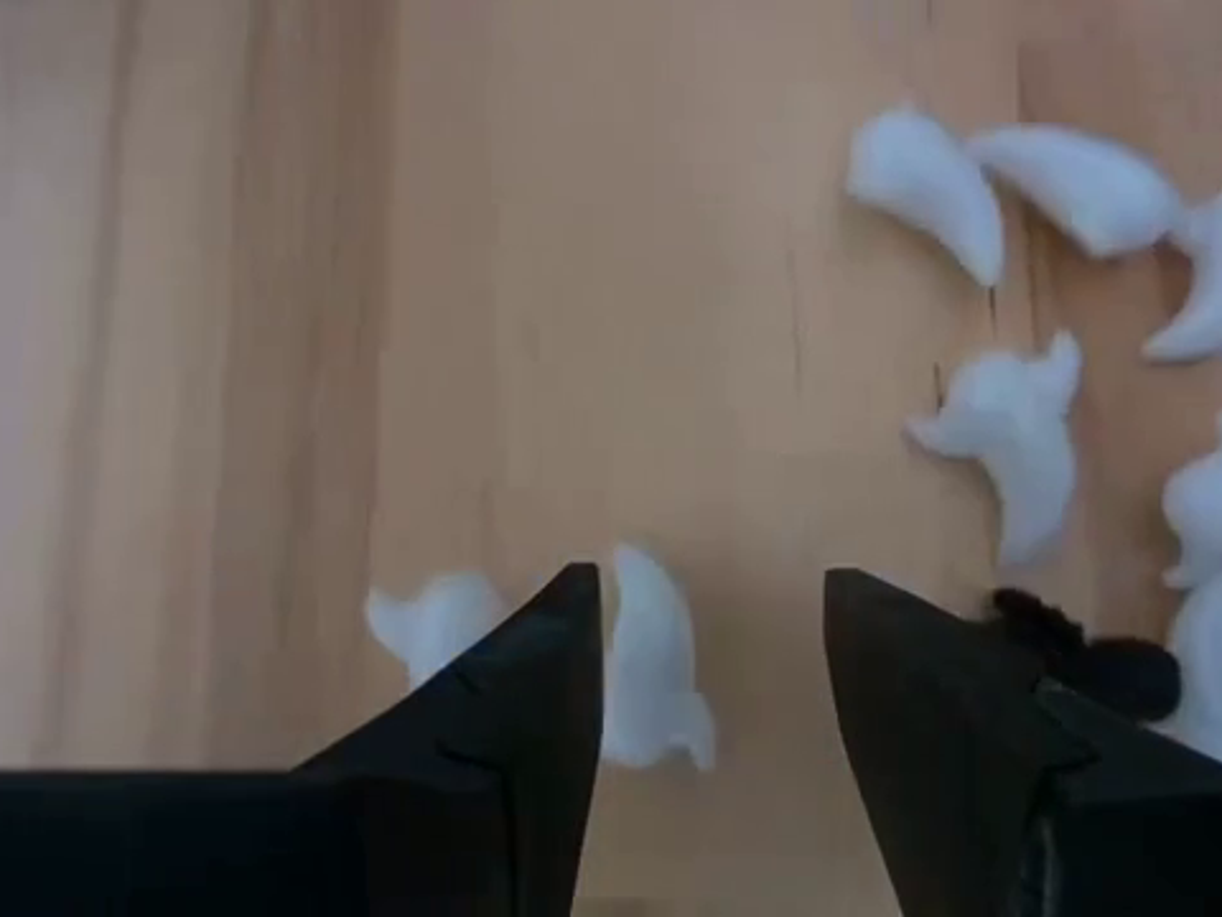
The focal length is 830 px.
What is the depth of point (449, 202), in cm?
14.3
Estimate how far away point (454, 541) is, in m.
0.133
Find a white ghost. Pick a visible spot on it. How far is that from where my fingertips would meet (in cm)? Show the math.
Where the fingertips would meet: pixel (736, 610), depth: about 11.0 cm
White ghost: pixel (996, 424), depth: about 12.7 cm
Forward = object depth - fingertip depth = 12.7 - 11.0 = 1.7 cm
Right of the fingertips: about 4.2 cm
Down from the fingertips: about -2.5 cm
Straight-line distance = sqrt(forward^2 + right^2 + down^2) = sqrt(1.7^2 + 4.2^2 + (-2.5)^2) = 5.2 cm
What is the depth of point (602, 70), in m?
0.146
